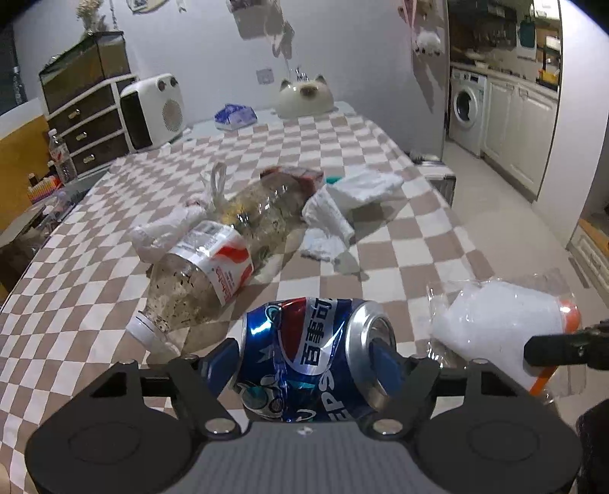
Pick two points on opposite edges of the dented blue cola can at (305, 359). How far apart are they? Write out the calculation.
Actual size ≈ 6.5 cm
Opposite edges: (240, 357), (371, 362)
Apparent size = √((371 − 240)² + (362 − 357)²) = 131 px
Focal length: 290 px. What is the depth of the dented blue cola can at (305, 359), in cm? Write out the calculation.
Depth = focal length × actual size ÷ apparent size = 290 × 6.5 ÷ 131 = 14.4 cm
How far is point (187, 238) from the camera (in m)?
0.238
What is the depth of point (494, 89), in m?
1.571
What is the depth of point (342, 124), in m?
0.607
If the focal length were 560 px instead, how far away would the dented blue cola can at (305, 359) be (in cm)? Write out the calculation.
Depth = focal length × actual size ÷ apparent size = 560 × 6.5 ÷ 131 = 27.8 cm
